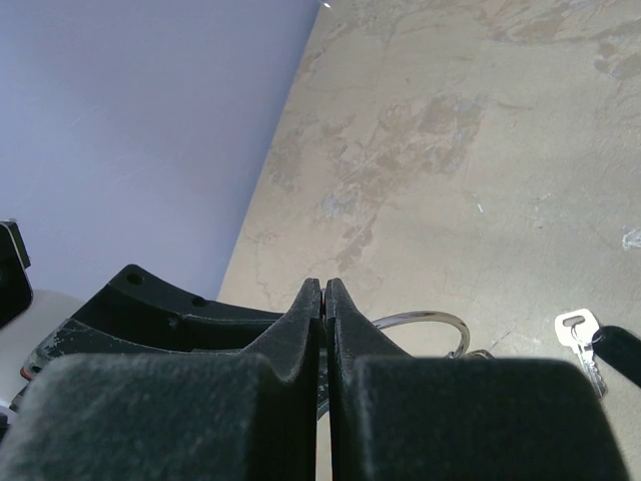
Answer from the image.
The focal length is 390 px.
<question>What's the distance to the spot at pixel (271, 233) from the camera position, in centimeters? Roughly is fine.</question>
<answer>58 cm</answer>
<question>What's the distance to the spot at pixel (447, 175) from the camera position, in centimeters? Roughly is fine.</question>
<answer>36 cm</answer>
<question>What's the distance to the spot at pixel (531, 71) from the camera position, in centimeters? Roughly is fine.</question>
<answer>33 cm</answer>
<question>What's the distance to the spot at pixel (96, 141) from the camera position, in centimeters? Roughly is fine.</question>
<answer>55 cm</answer>
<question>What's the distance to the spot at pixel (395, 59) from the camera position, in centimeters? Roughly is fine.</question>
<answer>47 cm</answer>
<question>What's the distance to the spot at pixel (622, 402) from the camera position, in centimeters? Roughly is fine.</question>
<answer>22 cm</answer>
